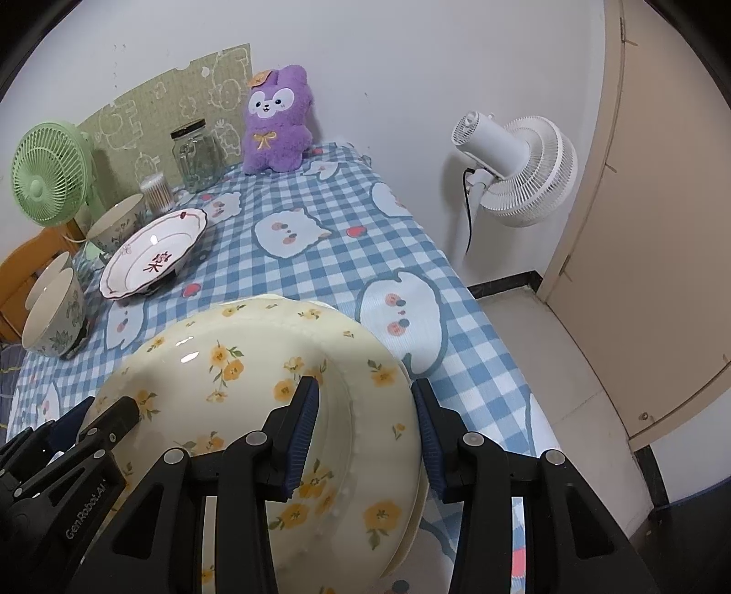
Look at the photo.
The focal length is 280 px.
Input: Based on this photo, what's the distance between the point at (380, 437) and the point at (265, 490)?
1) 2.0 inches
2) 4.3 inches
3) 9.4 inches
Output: 1) 2.0 inches
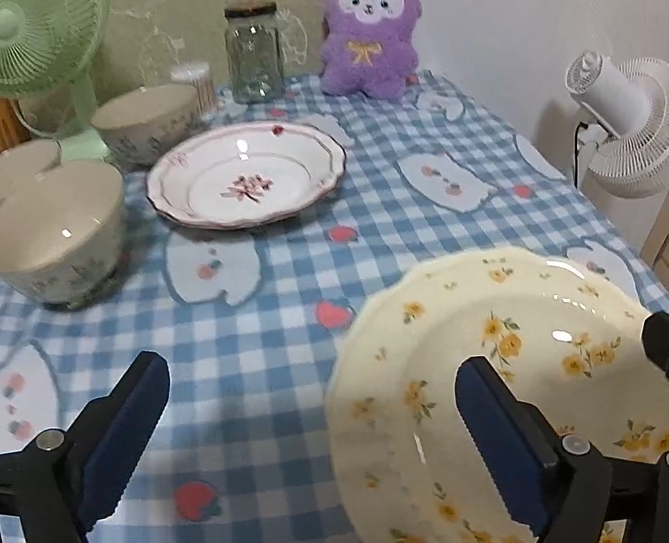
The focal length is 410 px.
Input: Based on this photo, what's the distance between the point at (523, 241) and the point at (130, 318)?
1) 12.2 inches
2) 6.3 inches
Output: 1) 12.2 inches
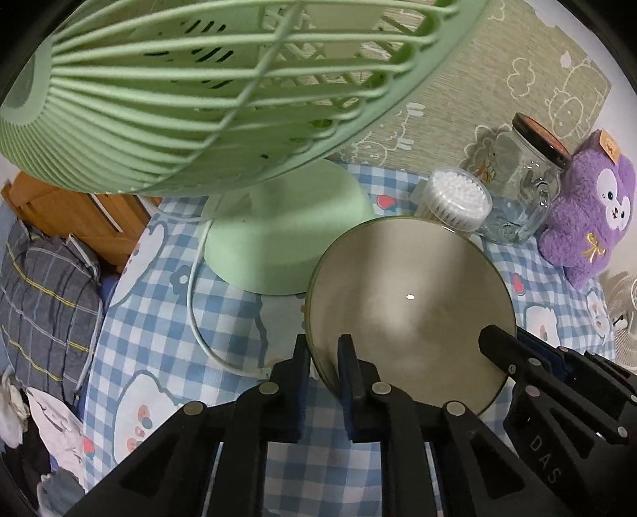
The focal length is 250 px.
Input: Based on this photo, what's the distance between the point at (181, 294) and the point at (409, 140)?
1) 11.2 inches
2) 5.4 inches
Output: 1) 11.2 inches
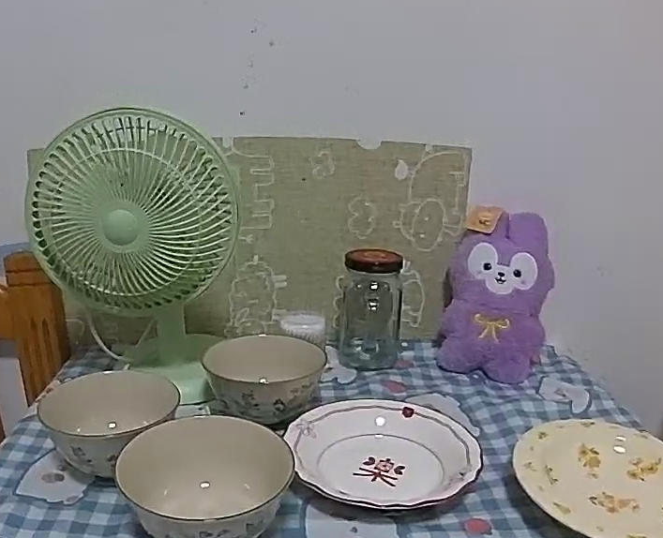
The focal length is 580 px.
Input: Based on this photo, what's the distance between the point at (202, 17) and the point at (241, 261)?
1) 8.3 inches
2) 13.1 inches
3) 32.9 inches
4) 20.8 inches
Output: 2) 13.1 inches
